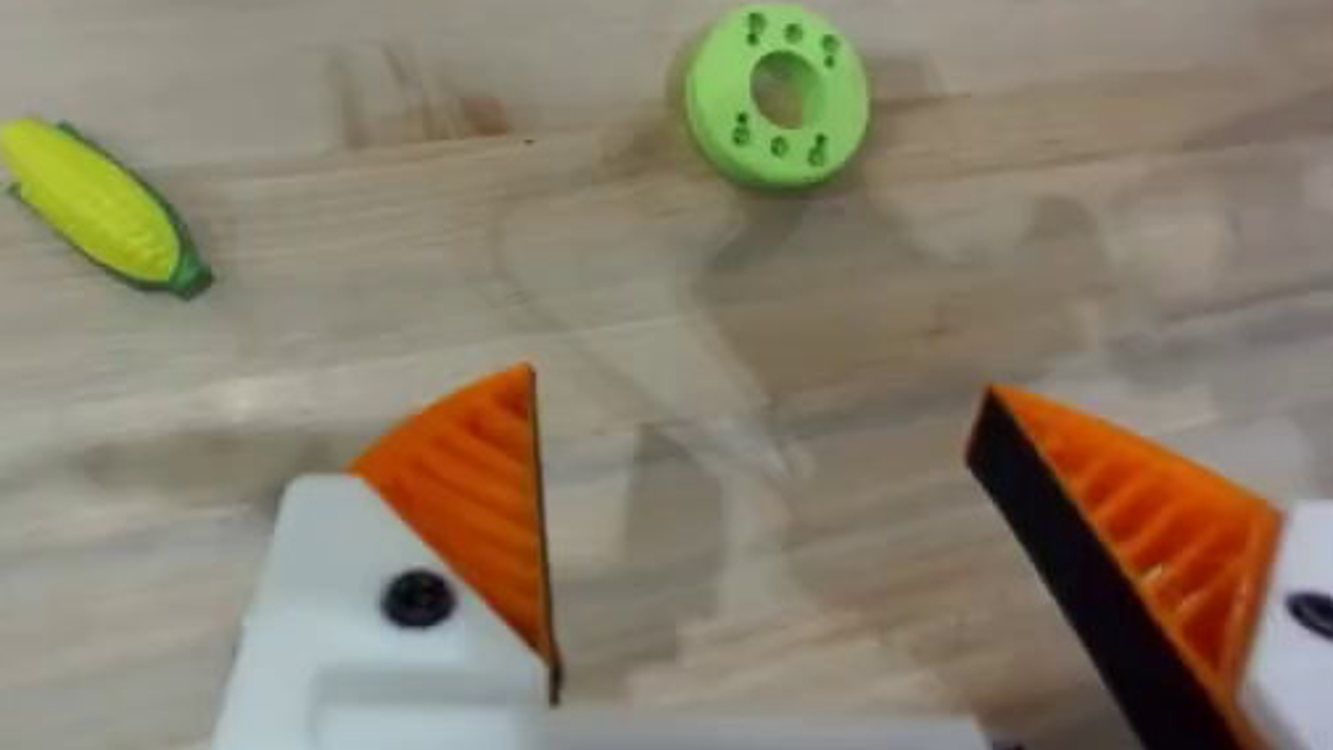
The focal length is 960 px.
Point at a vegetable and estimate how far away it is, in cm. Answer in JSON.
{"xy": [98, 204], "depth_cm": 36.2}
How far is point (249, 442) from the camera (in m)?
0.39
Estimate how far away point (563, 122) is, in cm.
44.1
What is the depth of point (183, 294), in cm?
38.1
